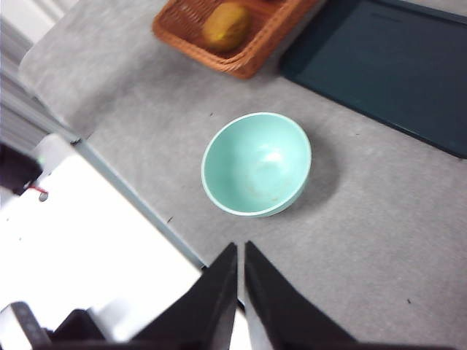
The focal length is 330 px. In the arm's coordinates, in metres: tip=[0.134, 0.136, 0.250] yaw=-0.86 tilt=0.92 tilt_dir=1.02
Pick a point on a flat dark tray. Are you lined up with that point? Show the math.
Flat dark tray: at (387, 65)
Going straight down, the gripper lands at: (327, 312)
Gap right in the picture ≈ 0.103 m
Gap up in the picture ≈ 0.270 m
Picture right, in the arm's axes = (cos(yaw), sin(yaw)) = (cos(-0.86), sin(-0.86)) = (0.652, -0.758)
Picture up, in the arm's axes = (-sin(yaw), cos(yaw)) = (0.758, 0.652)
Move = gap right * picture right + gap up * picture up = 0.103 * (0.652, -0.758) + 0.270 * (0.758, 0.652) = (0.272, 0.098) m
New position = tip + move = (0.134, 0.136) + (0.272, 0.098) = (0.406, 0.234) m
Length of the move = sqrt(0.272^2 + 0.098^2) = 0.289 m
Lined up (within 0.02 m)? 0.289 >= 0.02, so no
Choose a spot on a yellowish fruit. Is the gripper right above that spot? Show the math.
Yellowish fruit: at (225, 24)
Going straight down, the gripper lands at: (327, 312)
Gap right in the picture ≈ -0.085 m
Gap up in the picture ≈ 0.360 m
Picture right, in the arm's axes = (cos(yaw), sin(yaw)) = (cos(-0.86), sin(-0.86)) = (0.652, -0.758)
Picture up, in the arm's axes = (-sin(yaw), cos(yaw)) = (0.758, 0.652)
Move = gap right * picture right + gap up * picture up = -0.085 * (0.652, -0.758) + 0.360 * (0.758, 0.652) = (0.217, 0.299) m
New position = tip + move = (0.134, 0.136) + (0.217, 0.299) = (0.351, 0.435) m
Length of the move = sqrt(0.217^2 + 0.299^2) = 0.369 m
Lined up (within 0.02 m)? 0.369 >= 0.02, so no
